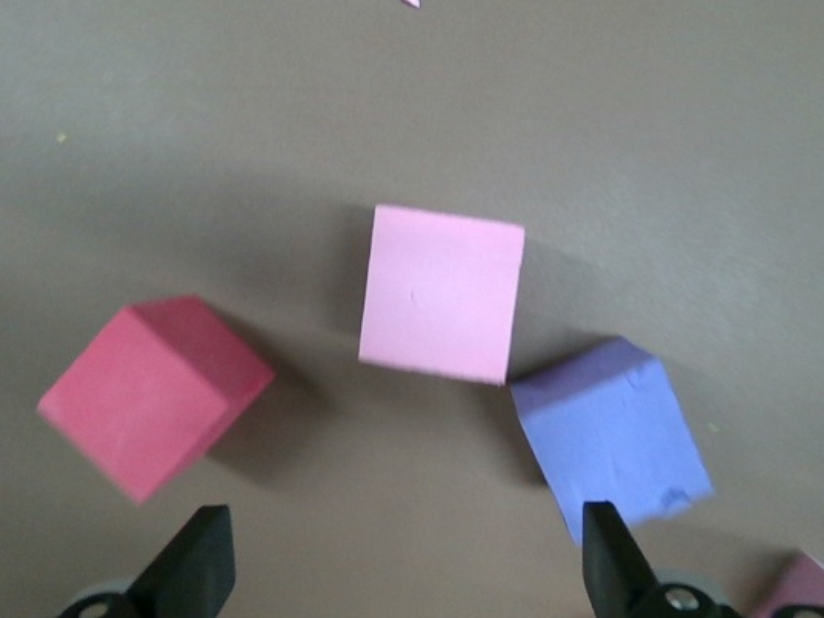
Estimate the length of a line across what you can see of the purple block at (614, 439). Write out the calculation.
True size: about 6.0 cm
Edges: (542, 470), (680, 411)
Size in pixels = sqrt((680 - 542)^2 + (470 - 411)^2) = 150 px
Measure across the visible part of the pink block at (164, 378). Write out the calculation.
True size: about 8.1 cm
Edges: (89, 459), (218, 321)
Size in pixels = sqrt((218 - 89)^2 + (459 - 321)^2) = 189 px
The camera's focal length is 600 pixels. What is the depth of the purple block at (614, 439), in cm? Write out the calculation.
Depth = focal length * true size / size in pixels = 600 * 6.0 / 150 = 24.0 cm
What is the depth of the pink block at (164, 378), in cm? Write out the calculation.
Depth = focal length * true size / size in pixels = 600 * 8.1 / 189 = 25.7 cm
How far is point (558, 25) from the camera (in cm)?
28.3
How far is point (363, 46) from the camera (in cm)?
28.7
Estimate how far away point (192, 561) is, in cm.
12.5
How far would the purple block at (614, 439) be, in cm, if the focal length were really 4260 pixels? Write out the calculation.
Depth = focal length * true size / size in pixels = 4260 * 6.0 / 150 = 170.4 cm
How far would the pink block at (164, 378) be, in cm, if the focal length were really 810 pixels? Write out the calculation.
Depth = focal length * true size / size in pixels = 810 * 8.1 / 189 = 34.7 cm
